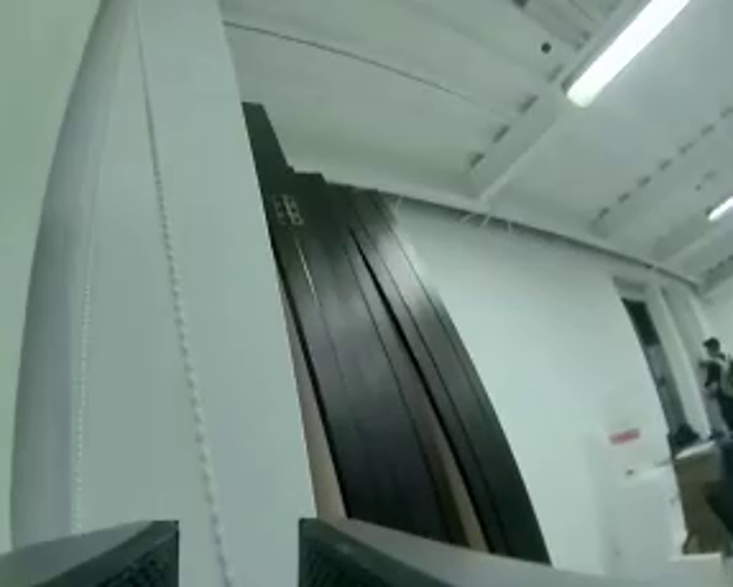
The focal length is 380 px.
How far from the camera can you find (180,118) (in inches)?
16.13

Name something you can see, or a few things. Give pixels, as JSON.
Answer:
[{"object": "chain", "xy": [200, 435]}]

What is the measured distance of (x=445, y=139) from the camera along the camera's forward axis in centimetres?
216.6

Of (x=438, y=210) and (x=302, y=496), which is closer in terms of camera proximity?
(x=302, y=496)

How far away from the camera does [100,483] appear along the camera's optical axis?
197mm

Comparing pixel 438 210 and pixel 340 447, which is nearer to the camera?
pixel 340 447

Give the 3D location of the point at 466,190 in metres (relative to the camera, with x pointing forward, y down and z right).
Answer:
(2.489, -0.642, 0.634)

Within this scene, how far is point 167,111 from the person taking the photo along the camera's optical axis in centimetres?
40.6

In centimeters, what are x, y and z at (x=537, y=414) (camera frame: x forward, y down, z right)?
(215.4, 65.1, 98.3)

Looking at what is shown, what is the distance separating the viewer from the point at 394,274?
28.38 inches

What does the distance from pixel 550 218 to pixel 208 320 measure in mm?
3127

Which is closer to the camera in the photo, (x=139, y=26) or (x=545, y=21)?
(x=139, y=26)

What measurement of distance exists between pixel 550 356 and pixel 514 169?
112.9 cm

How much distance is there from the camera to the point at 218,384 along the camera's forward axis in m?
0.282

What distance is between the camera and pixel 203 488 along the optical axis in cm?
23.6

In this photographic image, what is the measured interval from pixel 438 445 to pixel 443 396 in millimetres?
83

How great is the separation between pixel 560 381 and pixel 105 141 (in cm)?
263.5

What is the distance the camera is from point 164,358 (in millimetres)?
267
